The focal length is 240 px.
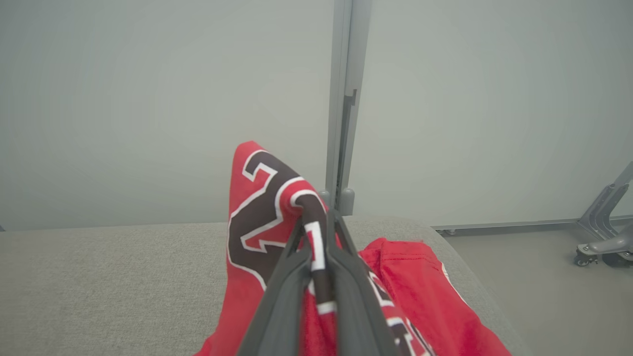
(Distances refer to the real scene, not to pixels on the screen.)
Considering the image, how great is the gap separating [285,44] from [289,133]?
0.176 m

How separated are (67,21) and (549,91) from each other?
3.285 feet

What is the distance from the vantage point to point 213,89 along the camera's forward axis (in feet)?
1.648

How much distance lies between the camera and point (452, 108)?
0.561 m

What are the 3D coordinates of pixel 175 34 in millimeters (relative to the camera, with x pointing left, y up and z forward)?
(262, 304, 443)

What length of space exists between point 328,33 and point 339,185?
345 mm

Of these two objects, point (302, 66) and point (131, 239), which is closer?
point (131, 239)

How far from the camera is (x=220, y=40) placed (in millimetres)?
455

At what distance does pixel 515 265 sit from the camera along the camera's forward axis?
0.795 meters

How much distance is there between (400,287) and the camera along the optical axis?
0.214 m

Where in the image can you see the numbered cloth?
(257,207)

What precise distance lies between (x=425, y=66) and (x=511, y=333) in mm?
493

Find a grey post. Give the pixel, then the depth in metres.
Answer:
(341,99), 0.536 metres

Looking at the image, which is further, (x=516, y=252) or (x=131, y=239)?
(x=516, y=252)

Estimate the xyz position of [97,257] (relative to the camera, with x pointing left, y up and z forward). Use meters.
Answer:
(0.282, -0.076, 0.306)

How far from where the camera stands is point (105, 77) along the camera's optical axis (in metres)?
0.470

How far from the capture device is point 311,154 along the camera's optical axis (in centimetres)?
60.2

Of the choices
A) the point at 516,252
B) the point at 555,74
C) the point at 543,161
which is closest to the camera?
the point at 555,74

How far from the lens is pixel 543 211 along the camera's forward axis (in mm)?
775
